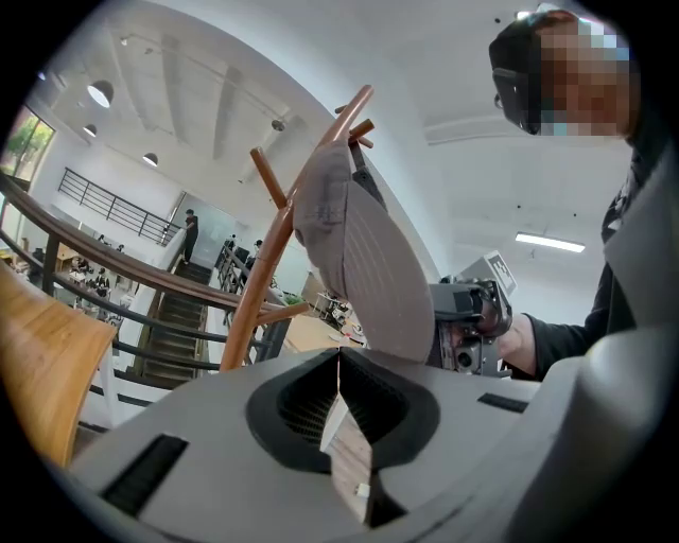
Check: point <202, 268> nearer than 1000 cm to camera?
Yes.
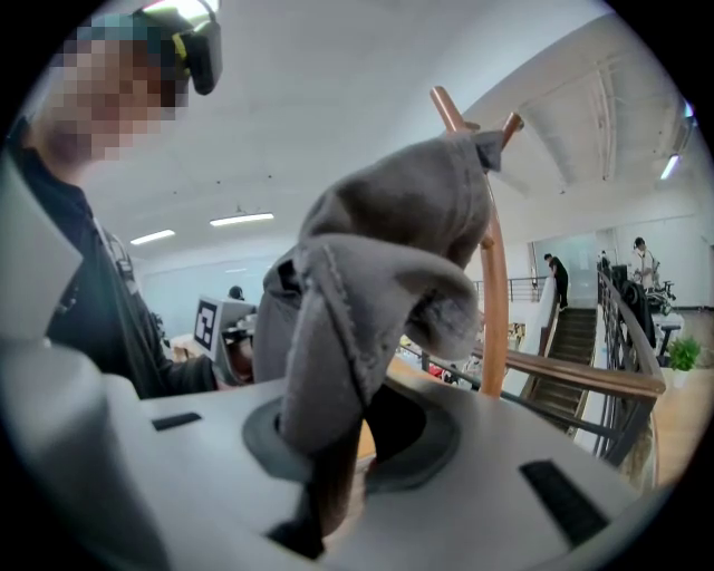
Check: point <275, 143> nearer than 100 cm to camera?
No.
